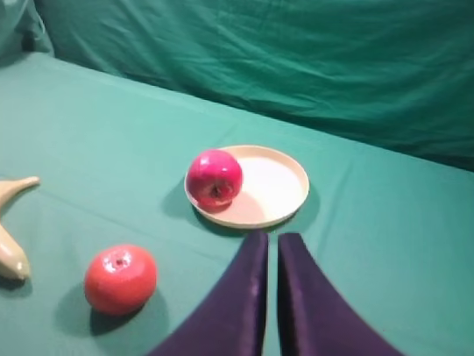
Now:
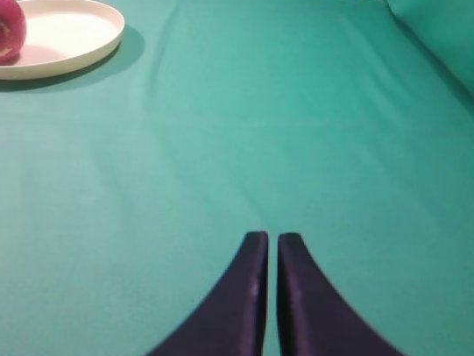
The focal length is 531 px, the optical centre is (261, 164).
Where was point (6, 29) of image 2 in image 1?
[230, 190]
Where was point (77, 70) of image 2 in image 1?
[269, 226]
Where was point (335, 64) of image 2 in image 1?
out of view
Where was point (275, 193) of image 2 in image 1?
out of view
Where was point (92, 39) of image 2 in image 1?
[283, 193]
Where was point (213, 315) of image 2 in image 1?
on the gripper
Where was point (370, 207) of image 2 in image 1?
out of view
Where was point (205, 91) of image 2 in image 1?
[361, 271]
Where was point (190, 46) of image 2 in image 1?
[357, 216]
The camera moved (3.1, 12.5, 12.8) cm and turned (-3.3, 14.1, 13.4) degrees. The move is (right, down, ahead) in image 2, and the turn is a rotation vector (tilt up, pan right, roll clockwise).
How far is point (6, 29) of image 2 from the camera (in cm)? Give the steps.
Same point in image 1: (230, 190)
Lens distortion: small
Without the rotation = (230, 190) rotated by (3.3, -14.1, -13.4) degrees = (99, 182)
Shift in y = 182 - 29 = 153 px
Pixels from centre = 182 - 164 = 18 px
Depth = (focal length · move down - pixels from centre · move ahead) / shift = (531 · 12.5 - 18 · 12.8) / 153 = (6637.5 - 230.4) / 153 = 6407.1 / 153 = 41.9 cm
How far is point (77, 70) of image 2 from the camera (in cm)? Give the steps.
Same point in image 1: (269, 226)
Lens distortion: small
Without the rotation = (269, 226) rotated by (3.3, -14.1, -13.4) degrees = (149, 208)
Shift in y = 208 - 70 = 138 px
Pixels from centre = 208 - 164 = 44 px
Depth = (focal length · move down - pixels from centre · move ahead) / shift = (531 · 12.5 - 44 · 12.8) / 138 = (6637.5 - 563.2) / 138 = 6074.3 / 138 = 44.0 cm
